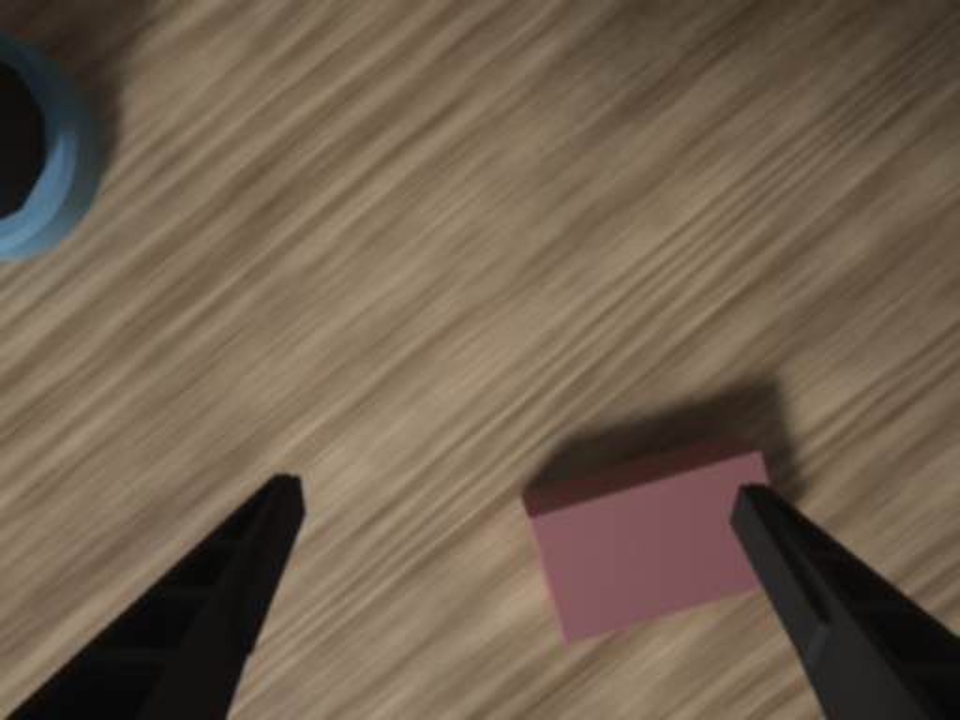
Q1. to get to the block, which way does the gripper go and how far on each axis
I need it in mm. No need to be exact. Use a full sentence.
A1. From the current fingertip position, the block is reached by moving 57 mm to the right, 84 mm down and 73 mm forward.

Q2. What would it take, sideways and vertically, for the arm to point at point x=62, y=81, in mm? No need to be exact. Use a full sentence.
A2. In its own frame, the gripper should go toward point x=62, y=81 by 172 mm to the left and 79 mm up.

Q3. Tell me whether the jaws would still fall short of point x=929, y=366 once pushed 90 mm along their axis. Yes or no?
A3. yes

Q4. which way to nudge the arm for point x=469, y=428, left or right
Use a full sentence.
A4. With respect to the fingers, point x=469, y=428 is located on the left.

Q5. What is the forward (approach-axis) distance from the jaw tips to point x=469, y=428, in mm? No need to be exact. Use a full sentence.
A5. The axial distance from the jaws to point x=469, y=428 is 113 mm.

Q6. Is point x=929, y=366 left or right of the gripper, and by how much, in mm? No need to be exact. Use a full sentence.
A6. Compared with the fingertips, point x=929, y=366 sits off to the side by 194 mm to the right.

